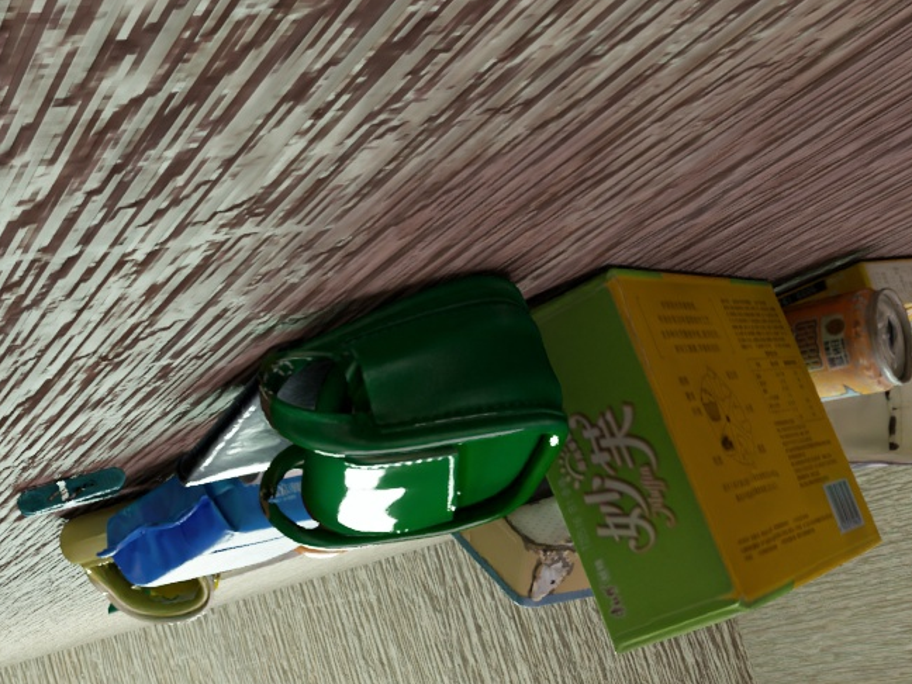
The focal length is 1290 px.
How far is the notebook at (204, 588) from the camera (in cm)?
103.4
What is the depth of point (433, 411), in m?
0.489
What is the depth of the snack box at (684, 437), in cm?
63.2
